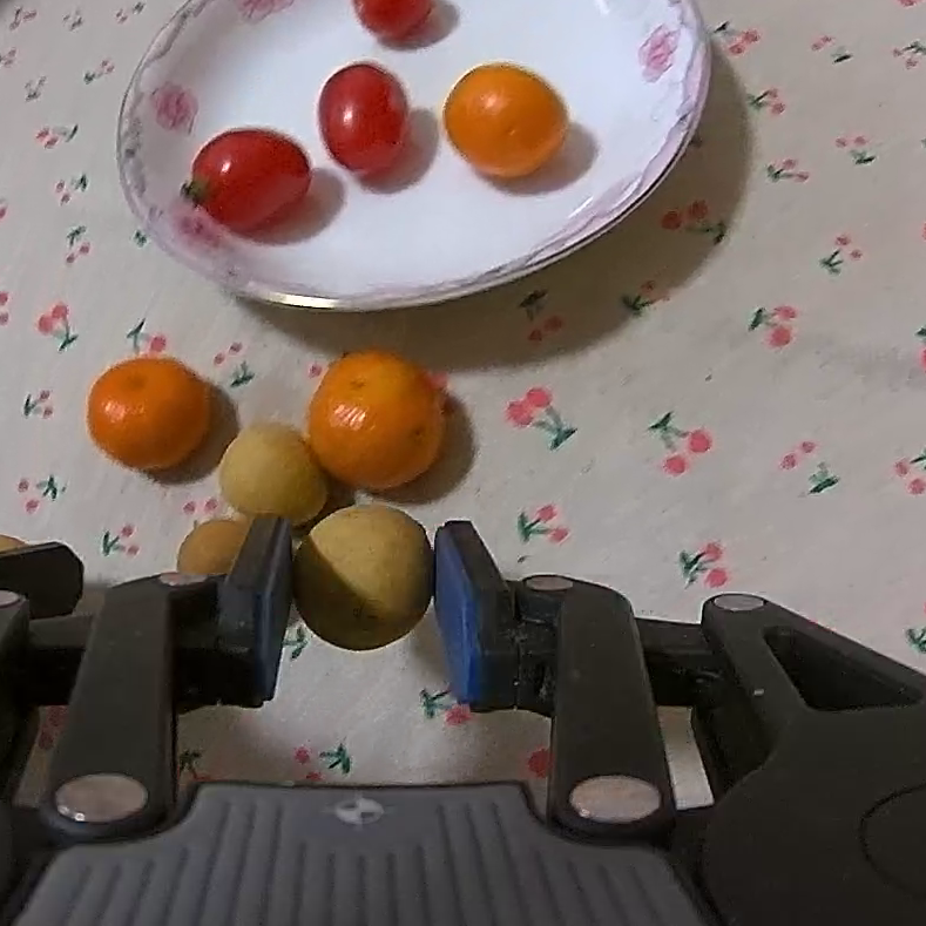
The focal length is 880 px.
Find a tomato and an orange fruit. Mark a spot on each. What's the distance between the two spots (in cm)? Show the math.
Tomato: at (247, 175), depth ≈ 24.6 cm
Orange fruit: at (378, 419), depth ≈ 20.6 cm
Offset across the image ≈ 7.5 cm
Depth offset = 24.6 − 20.6 = 4.0 cm
Distance = √(offset across the image² + depth offset²) = √(7.5² + 4.0²) = 8.5 cm
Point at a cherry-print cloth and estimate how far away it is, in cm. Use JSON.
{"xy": [925, 360], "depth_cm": 19.5}
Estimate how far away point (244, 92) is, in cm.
29.9
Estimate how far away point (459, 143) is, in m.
0.244
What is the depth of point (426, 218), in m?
0.255
